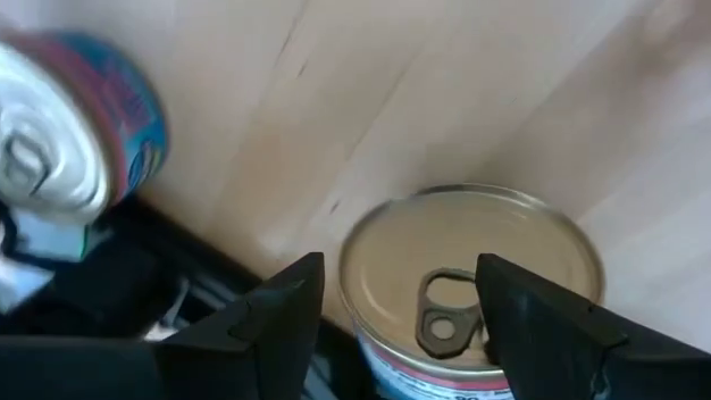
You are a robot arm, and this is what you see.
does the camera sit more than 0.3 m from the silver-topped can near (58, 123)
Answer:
no
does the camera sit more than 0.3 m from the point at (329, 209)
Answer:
no
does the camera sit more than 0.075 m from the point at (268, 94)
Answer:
yes
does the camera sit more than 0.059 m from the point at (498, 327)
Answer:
yes
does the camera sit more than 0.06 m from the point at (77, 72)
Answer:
yes
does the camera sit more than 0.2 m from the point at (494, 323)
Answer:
no
